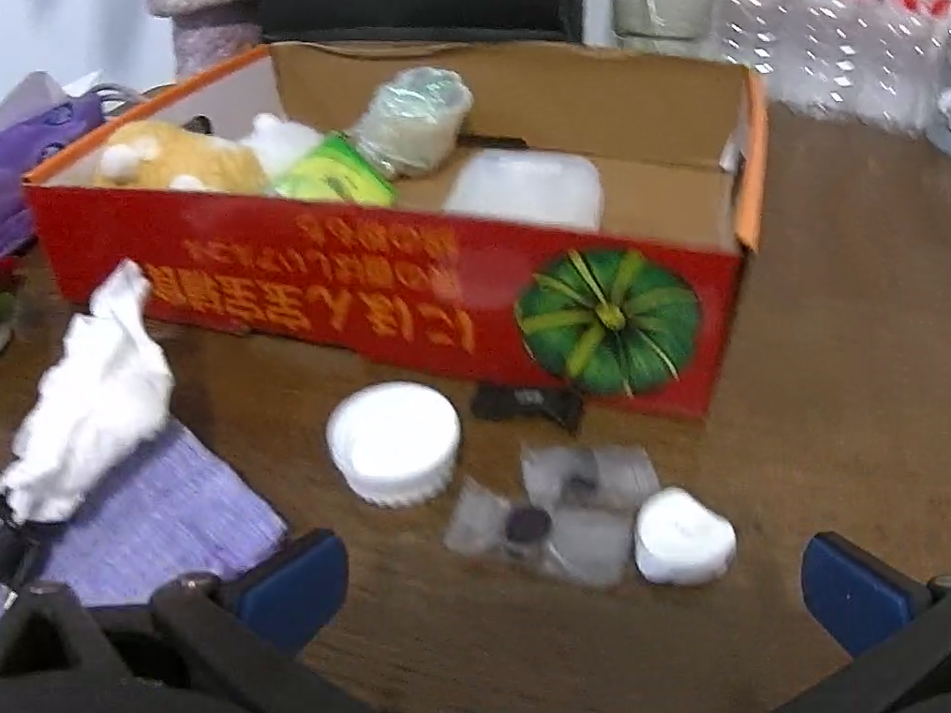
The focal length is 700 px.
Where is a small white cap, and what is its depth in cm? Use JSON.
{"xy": [394, 438], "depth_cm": 20.6}
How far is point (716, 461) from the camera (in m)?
0.224
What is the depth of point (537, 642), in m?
0.172
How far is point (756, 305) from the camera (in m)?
0.295
